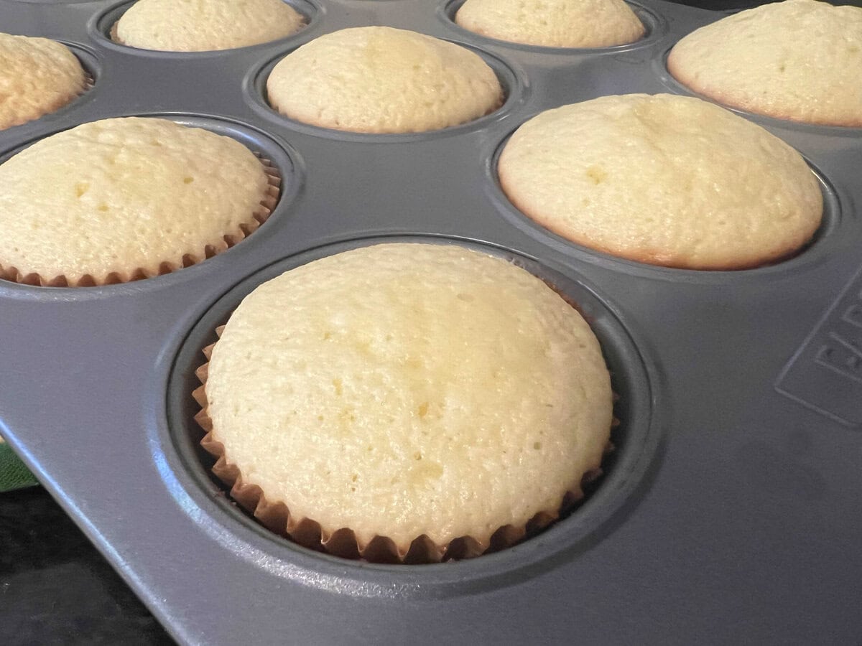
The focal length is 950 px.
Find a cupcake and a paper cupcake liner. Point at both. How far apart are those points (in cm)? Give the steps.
Cupcake: at (406, 402), depth ≈ 15.0 cm
Paper cupcake liner: at (346, 535), depth ≈ 14.6 cm
Difference across the image ≈ 2.2 cm
Depth difference = 15.0 − 14.6 = 0.4 cm
Distance = √(difference across the image² + depth difference²) = √(2.2² + 0.4²) = 2.2 cm
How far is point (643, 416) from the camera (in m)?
0.156
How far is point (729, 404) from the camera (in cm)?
15.9
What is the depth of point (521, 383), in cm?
15.3
